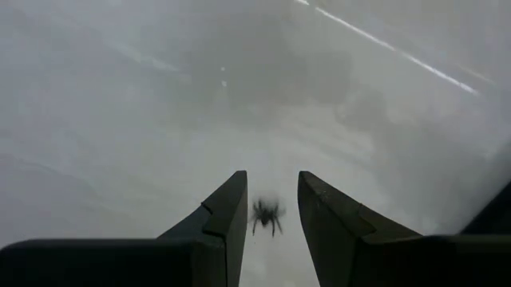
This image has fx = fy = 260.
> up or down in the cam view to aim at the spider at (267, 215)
down
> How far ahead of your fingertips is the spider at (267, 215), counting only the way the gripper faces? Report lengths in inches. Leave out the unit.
2.8
